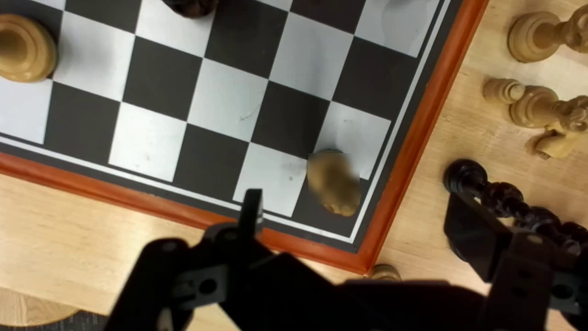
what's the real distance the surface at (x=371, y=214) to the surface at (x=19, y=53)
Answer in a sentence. The surface at (x=19, y=53) lies at a distance from the surface at (x=371, y=214) of about 8.7 inches.
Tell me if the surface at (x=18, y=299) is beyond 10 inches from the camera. Yep
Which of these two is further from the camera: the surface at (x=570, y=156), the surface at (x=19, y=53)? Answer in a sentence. Looking at the surface at (x=570, y=156) and the surface at (x=19, y=53), the one further back is the surface at (x=570, y=156).
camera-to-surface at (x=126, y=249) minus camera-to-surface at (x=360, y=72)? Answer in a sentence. Depth-wise, the surface at (x=126, y=249) exceeds the surface at (x=360, y=72) by 1.7 inches.
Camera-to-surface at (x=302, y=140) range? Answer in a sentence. In this image, the depth of the surface at (x=302, y=140) is roughly 8.3 inches.
